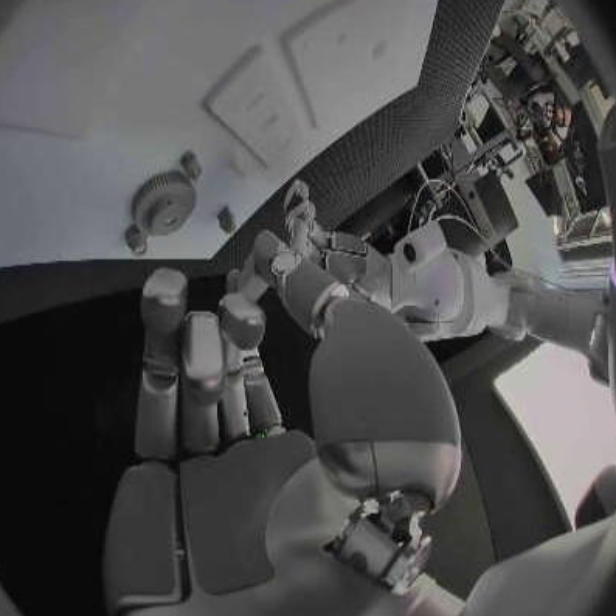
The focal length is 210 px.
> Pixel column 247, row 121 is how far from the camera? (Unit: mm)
Approximately 140 mm
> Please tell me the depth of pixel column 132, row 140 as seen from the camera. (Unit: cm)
Approximately 9.0 cm
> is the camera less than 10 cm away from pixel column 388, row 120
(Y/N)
N
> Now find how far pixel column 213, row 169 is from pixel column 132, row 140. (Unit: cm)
Approximately 8.5 cm
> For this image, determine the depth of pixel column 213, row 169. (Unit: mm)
Approximately 170 mm
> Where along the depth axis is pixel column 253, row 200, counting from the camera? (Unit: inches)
Approximately 10.4 in
